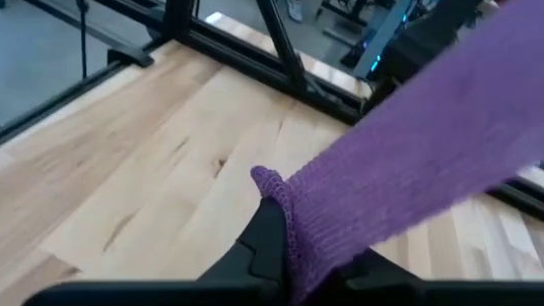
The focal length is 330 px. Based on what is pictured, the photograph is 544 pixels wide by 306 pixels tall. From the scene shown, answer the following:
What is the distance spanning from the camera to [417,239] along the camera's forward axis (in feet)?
1.320

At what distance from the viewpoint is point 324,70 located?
651mm

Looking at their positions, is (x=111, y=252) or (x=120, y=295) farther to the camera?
(x=111, y=252)

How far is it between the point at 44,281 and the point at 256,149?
0.841 ft

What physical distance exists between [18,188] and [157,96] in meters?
0.197

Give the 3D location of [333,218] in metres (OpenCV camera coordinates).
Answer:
(0.015, 0.016, 0.082)

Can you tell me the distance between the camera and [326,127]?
0.509 metres

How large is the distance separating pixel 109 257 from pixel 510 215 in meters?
0.564

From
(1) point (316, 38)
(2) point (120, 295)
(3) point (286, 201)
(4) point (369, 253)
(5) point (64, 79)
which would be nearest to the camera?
(2) point (120, 295)

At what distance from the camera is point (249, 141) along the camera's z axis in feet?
1.376

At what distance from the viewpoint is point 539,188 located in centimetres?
57.6

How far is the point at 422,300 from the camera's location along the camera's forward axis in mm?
36

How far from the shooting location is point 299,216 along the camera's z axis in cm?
9.1

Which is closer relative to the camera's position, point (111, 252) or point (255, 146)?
point (111, 252)

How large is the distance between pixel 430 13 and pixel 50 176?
0.486 meters

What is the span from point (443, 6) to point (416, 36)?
0.047 meters

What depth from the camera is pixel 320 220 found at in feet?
0.275

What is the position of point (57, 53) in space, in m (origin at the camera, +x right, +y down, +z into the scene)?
(-0.991, -0.460, 1.463)

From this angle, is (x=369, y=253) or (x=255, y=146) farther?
(x=255, y=146)

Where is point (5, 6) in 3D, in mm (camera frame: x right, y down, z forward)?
(-1323, -727, 1562)

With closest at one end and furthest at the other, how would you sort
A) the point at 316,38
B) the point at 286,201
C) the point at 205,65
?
the point at 286,201, the point at 205,65, the point at 316,38

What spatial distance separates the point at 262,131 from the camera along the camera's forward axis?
0.445m

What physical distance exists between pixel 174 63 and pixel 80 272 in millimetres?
334
